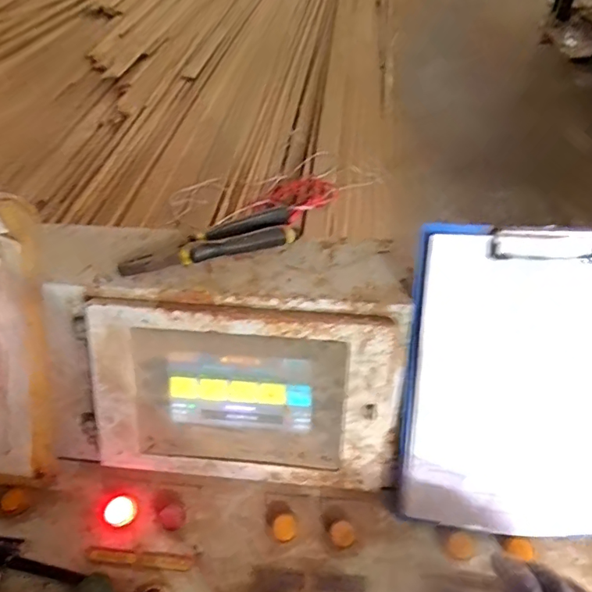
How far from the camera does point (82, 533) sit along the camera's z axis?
1.714 feet

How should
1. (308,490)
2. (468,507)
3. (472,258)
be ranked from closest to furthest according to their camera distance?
(472,258)
(468,507)
(308,490)

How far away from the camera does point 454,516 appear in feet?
1.614

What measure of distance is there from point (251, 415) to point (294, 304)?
0.137 metres

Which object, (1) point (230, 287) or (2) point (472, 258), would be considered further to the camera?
(1) point (230, 287)

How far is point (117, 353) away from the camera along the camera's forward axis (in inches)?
19.80

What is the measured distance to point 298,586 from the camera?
48.9 cm

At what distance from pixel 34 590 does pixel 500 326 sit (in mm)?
539

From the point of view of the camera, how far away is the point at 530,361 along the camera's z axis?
465 millimetres

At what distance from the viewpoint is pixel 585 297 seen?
44.1 centimetres

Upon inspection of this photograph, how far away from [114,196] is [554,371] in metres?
2.364

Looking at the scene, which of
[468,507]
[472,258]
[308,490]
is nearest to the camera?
[472,258]

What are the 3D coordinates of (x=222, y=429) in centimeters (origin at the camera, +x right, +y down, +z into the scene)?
(-8.0, 14.6, 52.6)

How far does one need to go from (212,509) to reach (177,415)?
0.371 feet

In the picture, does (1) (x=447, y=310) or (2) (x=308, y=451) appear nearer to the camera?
(1) (x=447, y=310)

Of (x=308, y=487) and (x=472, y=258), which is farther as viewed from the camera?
(x=308, y=487)

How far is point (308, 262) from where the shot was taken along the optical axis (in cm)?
51.5

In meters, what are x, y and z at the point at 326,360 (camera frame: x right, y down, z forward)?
(0.031, 0.064, 0.480)

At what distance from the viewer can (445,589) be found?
18.72 inches

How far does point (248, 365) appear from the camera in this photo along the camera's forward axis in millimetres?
508

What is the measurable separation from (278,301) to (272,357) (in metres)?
0.060

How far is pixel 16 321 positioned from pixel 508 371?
19.99 inches

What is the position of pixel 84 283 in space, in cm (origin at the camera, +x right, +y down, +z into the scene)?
(-22.6, -1.3, 51.6)
